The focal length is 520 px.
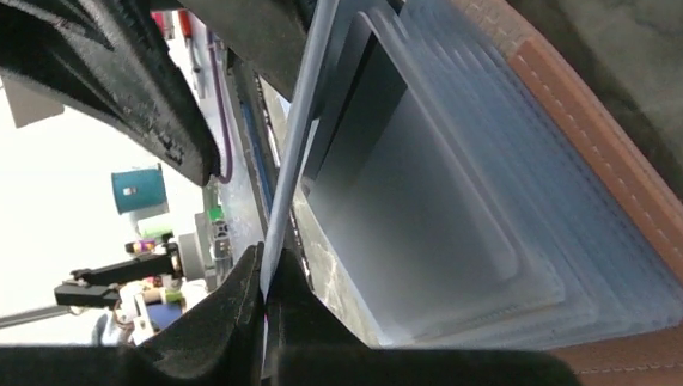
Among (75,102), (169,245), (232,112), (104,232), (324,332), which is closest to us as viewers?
(324,332)

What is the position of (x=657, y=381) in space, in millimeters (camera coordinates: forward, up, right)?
(94, -32, 54)

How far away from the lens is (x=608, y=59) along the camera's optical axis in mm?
93

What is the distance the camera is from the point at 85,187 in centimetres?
293.7

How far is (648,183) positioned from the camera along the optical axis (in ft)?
0.278

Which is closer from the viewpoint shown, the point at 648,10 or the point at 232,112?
the point at 648,10

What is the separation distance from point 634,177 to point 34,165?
3.456 metres

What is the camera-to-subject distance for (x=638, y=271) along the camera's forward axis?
85 mm

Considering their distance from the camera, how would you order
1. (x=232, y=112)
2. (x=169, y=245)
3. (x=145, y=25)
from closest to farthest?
(x=145, y=25)
(x=232, y=112)
(x=169, y=245)

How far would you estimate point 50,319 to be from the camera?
2546 mm

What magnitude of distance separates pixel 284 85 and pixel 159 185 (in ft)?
9.396

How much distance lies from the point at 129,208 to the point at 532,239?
2980 mm

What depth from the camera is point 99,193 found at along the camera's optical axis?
2.932 meters

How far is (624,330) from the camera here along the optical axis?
8.7cm

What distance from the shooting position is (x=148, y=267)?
1.140 metres

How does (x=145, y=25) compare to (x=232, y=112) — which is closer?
(x=145, y=25)

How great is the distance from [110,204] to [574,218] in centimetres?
314.2

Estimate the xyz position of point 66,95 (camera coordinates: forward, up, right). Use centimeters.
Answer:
(12.5, 2.5, -7.0)

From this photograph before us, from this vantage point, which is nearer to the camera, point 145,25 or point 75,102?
point 145,25

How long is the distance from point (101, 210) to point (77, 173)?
30.5 cm

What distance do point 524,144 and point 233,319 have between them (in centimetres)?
5.8

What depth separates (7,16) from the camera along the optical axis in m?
0.128

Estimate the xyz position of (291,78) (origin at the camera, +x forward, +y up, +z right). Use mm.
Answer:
(139, 31, -14)
